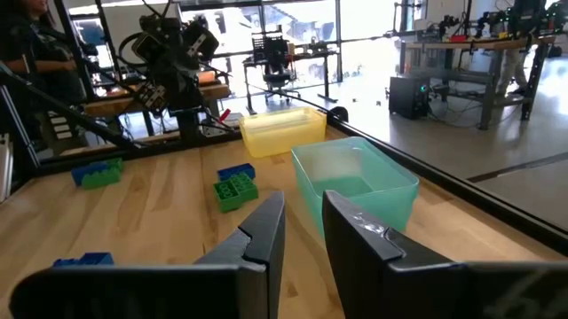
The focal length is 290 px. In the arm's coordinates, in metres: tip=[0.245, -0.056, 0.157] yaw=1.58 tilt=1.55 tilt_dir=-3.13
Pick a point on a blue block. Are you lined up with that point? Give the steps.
Blue block: pixel (245, 168)
Spot straight below the gripper: below the picture
Error right in the picture ≈ -0.091 m
Error up in the picture ≈ 0.388 m
Picture right, in the arm's axes = (cos(yaw), sin(yaw)) = (cos(1.58), sin(1.58)) = (-0.009, 1.000)
Picture up, in the arm's axes = (-sin(yaw), cos(yaw)) = (-1.000, -0.009)
Move = error right × picture right + error up × picture up = -0.091 × (-0.009, 1.000) + 0.388 × (-1.000, -0.009) = (-0.387, -0.094) m
Target = tip + move = (0.245, -0.056) + (-0.387, -0.094) = (-0.142, -0.150) m
Distance to move = √((-0.387)² + (-0.094)²) = 0.398 m
Lined up (within 0.02 m)? 0.398 ≥ 0.02, so no
